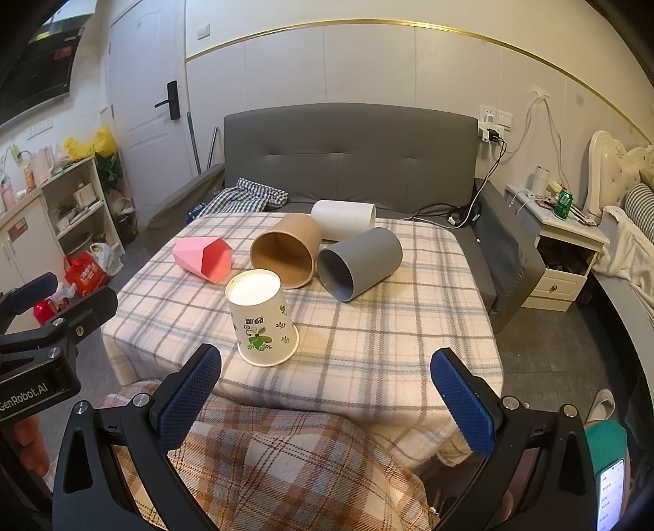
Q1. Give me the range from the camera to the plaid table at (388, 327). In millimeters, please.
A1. About 284 millimeters from the camera.

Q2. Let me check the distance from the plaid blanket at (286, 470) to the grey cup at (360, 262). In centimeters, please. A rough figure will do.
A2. Close to 23 centimeters.

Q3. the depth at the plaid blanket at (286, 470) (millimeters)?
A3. 133 millimeters, roughly.

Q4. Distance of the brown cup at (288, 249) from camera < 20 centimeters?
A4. no

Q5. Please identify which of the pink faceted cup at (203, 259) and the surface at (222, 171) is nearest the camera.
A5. The pink faceted cup at (203, 259).

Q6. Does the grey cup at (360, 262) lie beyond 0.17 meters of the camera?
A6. yes

